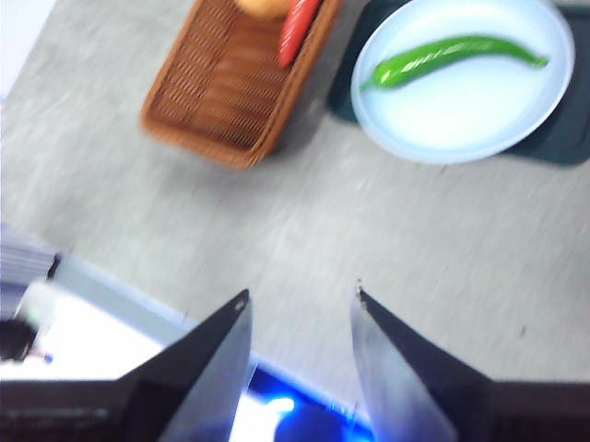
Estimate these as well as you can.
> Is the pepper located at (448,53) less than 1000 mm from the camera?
yes
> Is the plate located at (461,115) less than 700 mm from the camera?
yes
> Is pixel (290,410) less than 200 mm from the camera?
no
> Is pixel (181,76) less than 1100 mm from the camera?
yes
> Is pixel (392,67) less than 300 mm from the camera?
no
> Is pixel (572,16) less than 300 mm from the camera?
no
